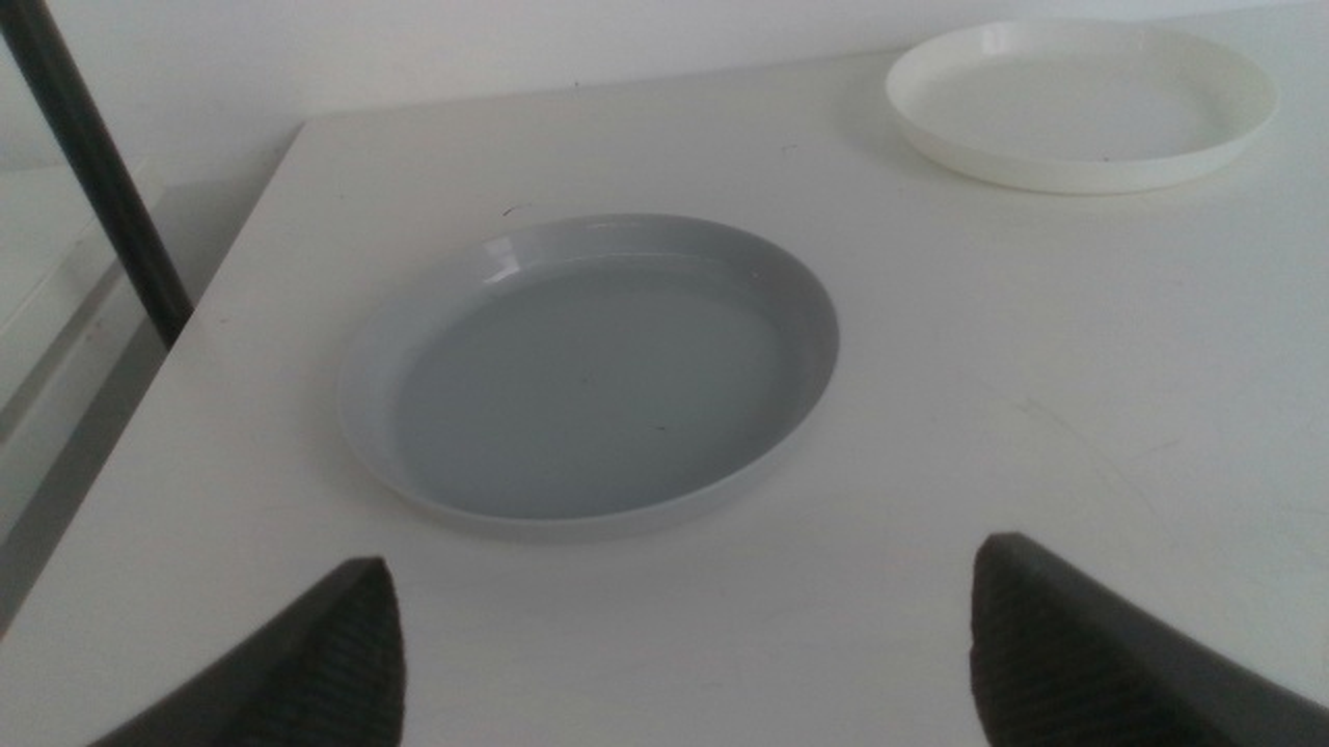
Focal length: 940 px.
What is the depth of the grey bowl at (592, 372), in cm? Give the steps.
Real span ≈ 19.2 cm
Opposite edges: (347, 403), (838, 333)
Span in pixels = √((838 - 347)² + (403 - 333)²) = 496 px
Depth = focal length × real span / span in pixels = 940 × 19.2 / 496 = 36.4 cm
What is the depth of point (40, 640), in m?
0.301
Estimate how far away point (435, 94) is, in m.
0.611
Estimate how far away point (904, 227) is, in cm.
44.3
